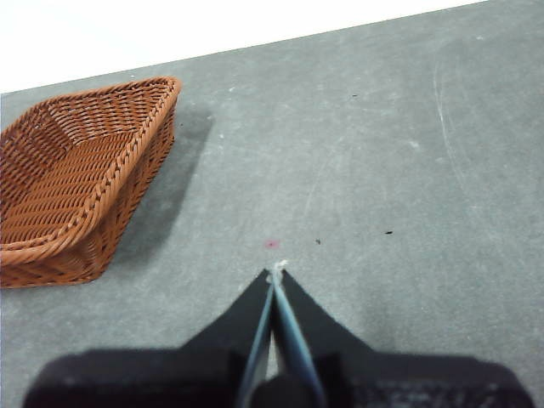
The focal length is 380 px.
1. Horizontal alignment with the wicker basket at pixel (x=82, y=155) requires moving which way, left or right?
Easy: left.
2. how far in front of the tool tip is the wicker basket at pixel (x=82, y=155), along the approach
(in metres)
Close to 0.325 m.
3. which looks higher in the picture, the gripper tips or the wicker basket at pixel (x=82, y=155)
The wicker basket at pixel (x=82, y=155) is higher in the picture.
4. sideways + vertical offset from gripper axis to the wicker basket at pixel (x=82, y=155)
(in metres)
Go 0.229 m to the left and 0.038 m down.
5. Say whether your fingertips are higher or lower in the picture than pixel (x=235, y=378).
The fingertips are higher in the picture.
